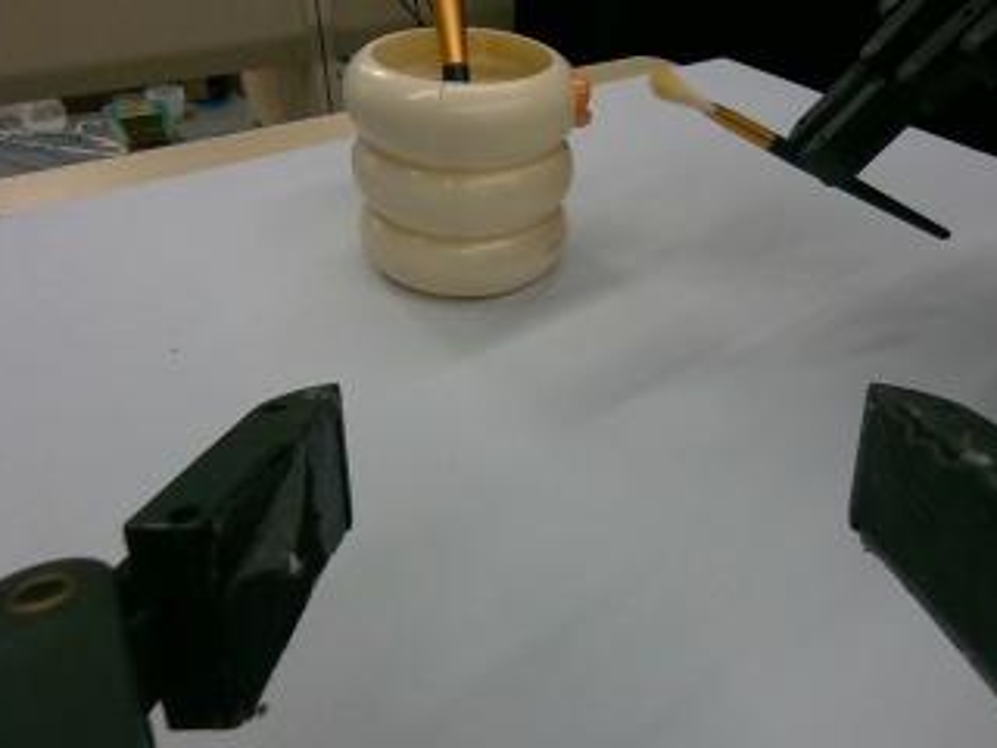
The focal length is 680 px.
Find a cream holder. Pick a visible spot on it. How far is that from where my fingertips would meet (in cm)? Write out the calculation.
Where the fingertips would meet: pixel (606, 419), depth ≈ 11.4 cm
Cream holder: pixel (459, 148), depth ≈ 26.9 cm
Forward = object depth - fingertip depth = 26.9 - 11.4 = 15.5 cm
Right of the fingertips ≈ -4.5 cm
Down from the fingertips ≈ -9.7 cm
Total distance = sqrt(forward^2 + right^2 + down^2) = sqrt(15.5^2 + (-4.5)^2 + (-9.7)^2) = 18.8 cm
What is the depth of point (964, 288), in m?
0.364
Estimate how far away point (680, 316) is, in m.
0.327
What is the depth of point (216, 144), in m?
0.483
